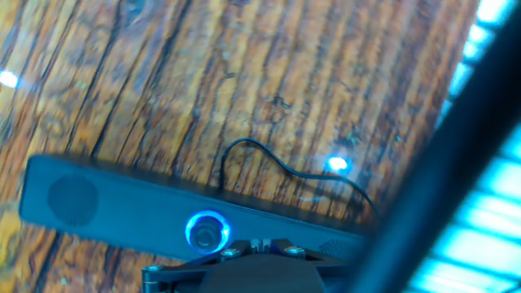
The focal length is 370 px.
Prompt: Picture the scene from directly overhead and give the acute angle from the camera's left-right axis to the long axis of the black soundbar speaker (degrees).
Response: 14°.

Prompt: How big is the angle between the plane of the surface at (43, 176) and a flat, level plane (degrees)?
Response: 4°.

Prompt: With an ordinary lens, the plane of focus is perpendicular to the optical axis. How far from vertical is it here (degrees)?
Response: 88°.

